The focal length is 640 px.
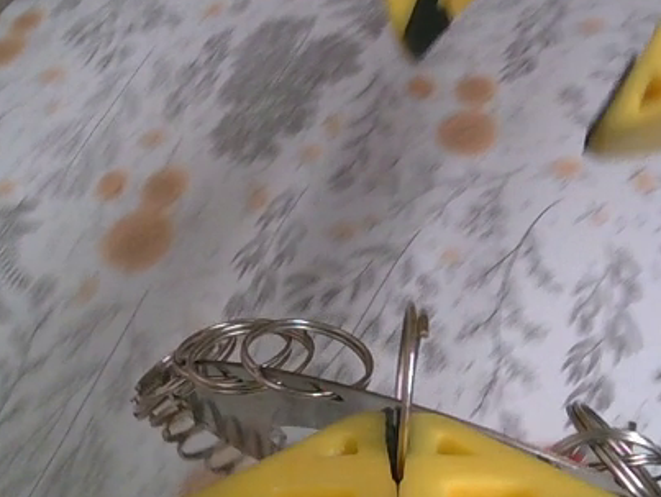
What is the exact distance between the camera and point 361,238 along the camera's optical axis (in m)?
0.380

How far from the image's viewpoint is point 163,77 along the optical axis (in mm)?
497

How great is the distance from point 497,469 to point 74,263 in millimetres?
381

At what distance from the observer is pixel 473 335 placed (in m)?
0.333

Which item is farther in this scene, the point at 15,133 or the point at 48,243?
the point at 15,133

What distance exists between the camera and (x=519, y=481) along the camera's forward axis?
71 mm

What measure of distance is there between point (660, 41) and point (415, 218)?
27.6cm

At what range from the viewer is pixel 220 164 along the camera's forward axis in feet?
1.424

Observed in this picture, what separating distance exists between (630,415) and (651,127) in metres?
0.227

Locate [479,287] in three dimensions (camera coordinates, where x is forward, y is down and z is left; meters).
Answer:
(0.347, 0.021, -0.082)

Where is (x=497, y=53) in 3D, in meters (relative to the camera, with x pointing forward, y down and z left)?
(0.447, -0.141, -0.121)

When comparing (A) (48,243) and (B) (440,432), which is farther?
(A) (48,243)

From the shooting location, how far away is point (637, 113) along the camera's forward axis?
0.108 metres

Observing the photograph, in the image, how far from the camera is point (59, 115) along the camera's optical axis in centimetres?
49.5

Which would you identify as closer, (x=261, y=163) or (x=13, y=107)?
(x=261, y=163)

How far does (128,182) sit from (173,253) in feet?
0.243

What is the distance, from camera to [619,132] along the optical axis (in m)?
0.111
